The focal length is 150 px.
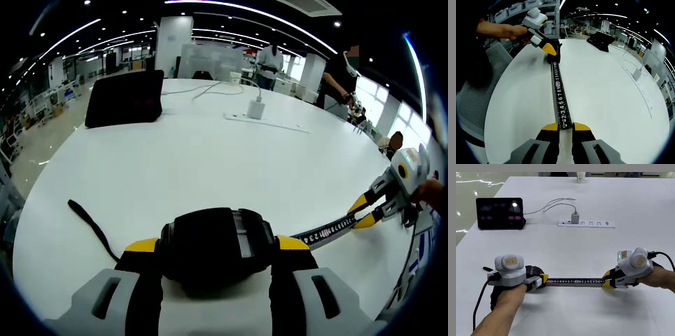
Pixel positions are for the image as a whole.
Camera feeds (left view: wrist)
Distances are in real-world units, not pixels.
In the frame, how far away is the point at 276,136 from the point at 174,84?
599 millimetres

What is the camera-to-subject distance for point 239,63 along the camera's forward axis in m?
0.87

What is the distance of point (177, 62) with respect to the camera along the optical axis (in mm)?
3319

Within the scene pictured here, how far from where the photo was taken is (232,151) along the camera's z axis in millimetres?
286

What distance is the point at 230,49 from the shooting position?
806 millimetres

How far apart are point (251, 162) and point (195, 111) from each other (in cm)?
24.9

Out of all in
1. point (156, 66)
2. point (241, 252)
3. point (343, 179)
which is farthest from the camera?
point (156, 66)

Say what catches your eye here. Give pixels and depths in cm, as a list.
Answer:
- tape measure case [217, 241]: 7.5 cm

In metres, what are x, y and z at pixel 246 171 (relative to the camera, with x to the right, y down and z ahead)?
(0.046, 0.000, 0.250)

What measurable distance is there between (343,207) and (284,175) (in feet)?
0.51

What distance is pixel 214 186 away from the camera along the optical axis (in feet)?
0.71

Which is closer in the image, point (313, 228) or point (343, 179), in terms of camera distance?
point (313, 228)

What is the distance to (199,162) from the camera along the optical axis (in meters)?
0.25

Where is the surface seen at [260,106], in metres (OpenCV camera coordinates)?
(0.119, -0.187, 0.390)

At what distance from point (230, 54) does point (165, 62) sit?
3.95 metres

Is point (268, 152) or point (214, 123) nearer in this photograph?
point (268, 152)

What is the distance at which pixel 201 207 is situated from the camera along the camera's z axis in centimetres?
18.8

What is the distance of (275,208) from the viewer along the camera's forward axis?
0.20m
